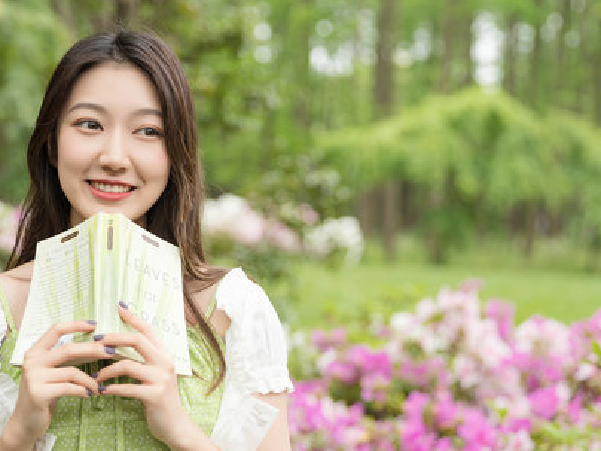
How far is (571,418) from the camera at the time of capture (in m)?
2.56

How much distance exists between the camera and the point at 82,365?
49.6 inches

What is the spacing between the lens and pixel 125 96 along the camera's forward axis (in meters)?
1.37

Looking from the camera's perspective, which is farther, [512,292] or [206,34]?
[512,292]

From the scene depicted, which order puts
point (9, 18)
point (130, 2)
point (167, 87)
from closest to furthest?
point (167, 87) < point (130, 2) < point (9, 18)

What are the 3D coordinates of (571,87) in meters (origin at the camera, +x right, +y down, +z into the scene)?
(8.33, -4.24, 25.82)

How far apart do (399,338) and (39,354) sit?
2.26m

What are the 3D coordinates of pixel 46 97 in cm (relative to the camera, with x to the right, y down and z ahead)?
(-43, -22, 141)

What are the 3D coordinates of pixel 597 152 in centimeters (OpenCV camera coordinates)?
(543, -133, 1538)

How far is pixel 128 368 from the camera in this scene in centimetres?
111

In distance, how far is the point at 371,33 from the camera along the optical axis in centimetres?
2598

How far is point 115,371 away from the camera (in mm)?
1102

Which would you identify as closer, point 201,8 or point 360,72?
point 201,8

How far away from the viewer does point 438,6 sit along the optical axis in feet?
70.7

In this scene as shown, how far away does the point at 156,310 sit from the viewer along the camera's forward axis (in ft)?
4.00

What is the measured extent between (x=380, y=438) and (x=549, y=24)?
24.6 meters

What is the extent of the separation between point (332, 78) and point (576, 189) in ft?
38.6

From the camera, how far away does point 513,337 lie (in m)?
3.32

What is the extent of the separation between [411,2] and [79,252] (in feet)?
65.6

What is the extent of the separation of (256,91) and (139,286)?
4.19m

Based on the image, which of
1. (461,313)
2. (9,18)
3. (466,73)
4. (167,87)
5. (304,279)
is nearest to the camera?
(167,87)

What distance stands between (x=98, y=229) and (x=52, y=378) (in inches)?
8.5

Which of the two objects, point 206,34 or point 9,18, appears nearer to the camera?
point 206,34
